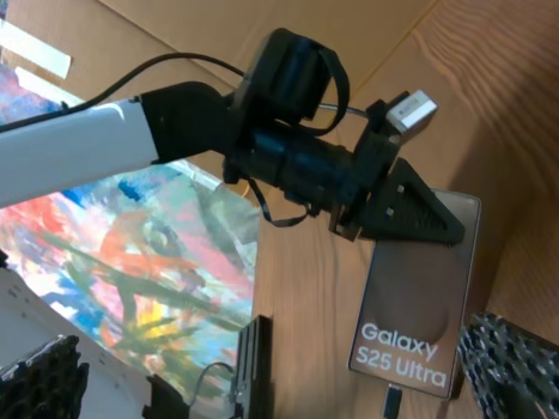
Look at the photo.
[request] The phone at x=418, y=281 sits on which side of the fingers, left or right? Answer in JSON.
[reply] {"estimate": "right"}
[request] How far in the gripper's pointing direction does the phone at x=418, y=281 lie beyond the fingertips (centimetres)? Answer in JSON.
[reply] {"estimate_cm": 18.1}
